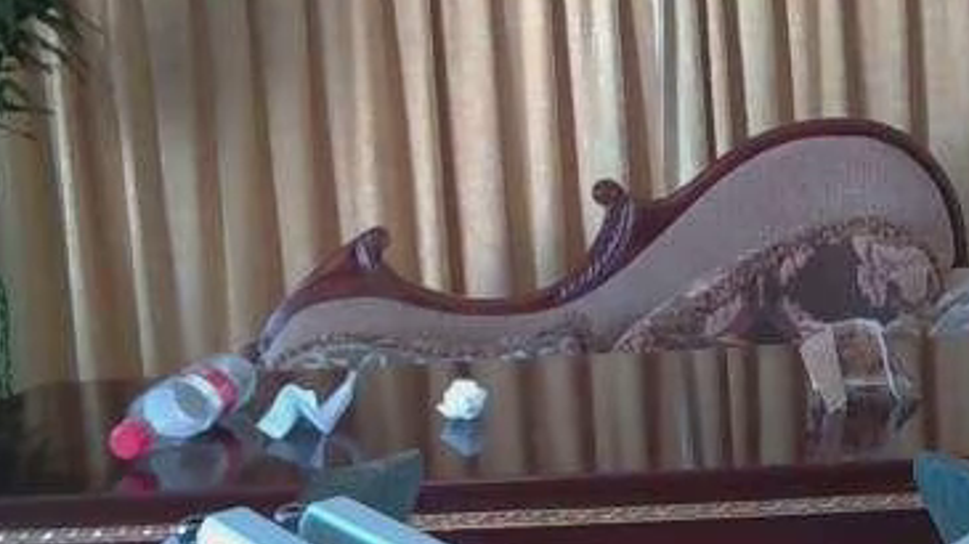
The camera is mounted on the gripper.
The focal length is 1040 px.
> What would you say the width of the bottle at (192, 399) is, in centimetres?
Just about 6.1 centimetres.
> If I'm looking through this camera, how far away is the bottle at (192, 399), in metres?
Depth: 0.990 metres.
